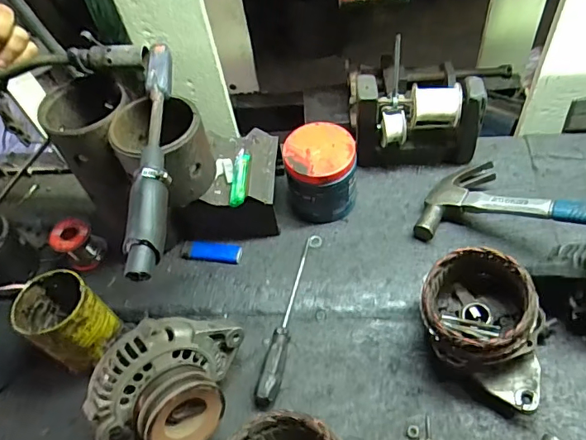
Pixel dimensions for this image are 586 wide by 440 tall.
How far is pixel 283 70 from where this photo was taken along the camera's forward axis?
2.428 metres

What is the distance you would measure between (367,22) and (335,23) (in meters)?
0.154

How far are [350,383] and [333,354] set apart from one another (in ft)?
0.126

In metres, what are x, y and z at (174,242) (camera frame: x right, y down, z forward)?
(-0.161, 0.031, 0.672)

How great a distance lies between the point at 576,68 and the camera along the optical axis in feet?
2.635

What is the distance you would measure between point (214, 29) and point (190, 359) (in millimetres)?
792

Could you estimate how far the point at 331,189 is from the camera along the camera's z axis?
615 millimetres

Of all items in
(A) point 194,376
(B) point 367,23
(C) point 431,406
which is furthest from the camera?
(B) point 367,23

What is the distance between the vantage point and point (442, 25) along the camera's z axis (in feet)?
7.999

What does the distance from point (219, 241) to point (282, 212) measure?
100 mm

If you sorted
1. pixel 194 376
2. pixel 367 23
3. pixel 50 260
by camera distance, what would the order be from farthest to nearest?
1. pixel 367 23
2. pixel 50 260
3. pixel 194 376

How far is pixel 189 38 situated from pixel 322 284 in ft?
1.469

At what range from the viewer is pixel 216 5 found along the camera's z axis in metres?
1.021

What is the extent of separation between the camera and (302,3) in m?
2.228

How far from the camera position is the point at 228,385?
22.16 inches

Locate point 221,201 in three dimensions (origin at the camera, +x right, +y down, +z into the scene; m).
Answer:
(-0.091, -0.024, 0.620)

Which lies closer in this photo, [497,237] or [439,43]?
[497,237]

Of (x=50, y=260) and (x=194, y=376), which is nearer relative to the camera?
(x=194, y=376)

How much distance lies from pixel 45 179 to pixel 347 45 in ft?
6.288

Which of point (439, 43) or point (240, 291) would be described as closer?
point (240, 291)

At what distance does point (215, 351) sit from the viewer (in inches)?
20.50

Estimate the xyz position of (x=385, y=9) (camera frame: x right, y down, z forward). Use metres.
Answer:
(0.446, -1.010, 2.305)

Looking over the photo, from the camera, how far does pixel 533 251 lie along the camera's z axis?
1.994 feet
